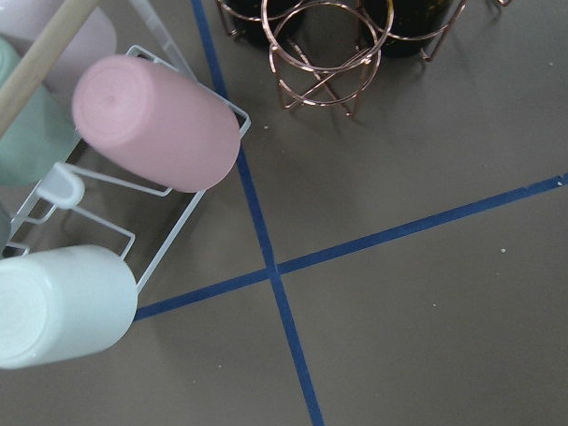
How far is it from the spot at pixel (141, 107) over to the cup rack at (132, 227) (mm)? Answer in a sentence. The spot at pixel (141, 107) and the cup rack at (132, 227) sit about 175mm from each other.
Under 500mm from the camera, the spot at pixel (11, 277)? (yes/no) Yes
